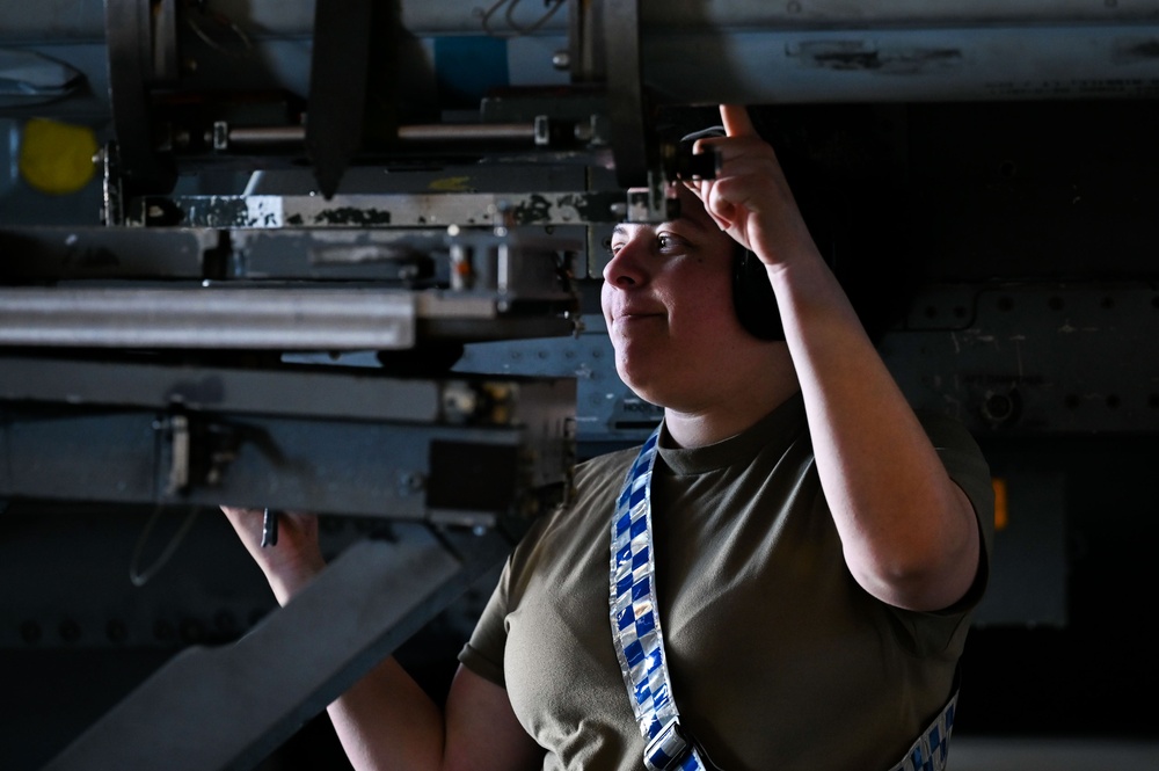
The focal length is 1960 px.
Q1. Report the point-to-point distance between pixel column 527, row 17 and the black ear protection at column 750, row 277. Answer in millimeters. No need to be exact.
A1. about 264 mm

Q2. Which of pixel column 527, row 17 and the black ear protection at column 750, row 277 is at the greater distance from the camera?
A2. the black ear protection at column 750, row 277

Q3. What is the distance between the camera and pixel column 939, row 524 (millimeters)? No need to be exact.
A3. about 1064 mm

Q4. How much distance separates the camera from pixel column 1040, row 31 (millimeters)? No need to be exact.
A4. about 1040 mm

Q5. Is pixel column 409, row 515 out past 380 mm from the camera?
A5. yep

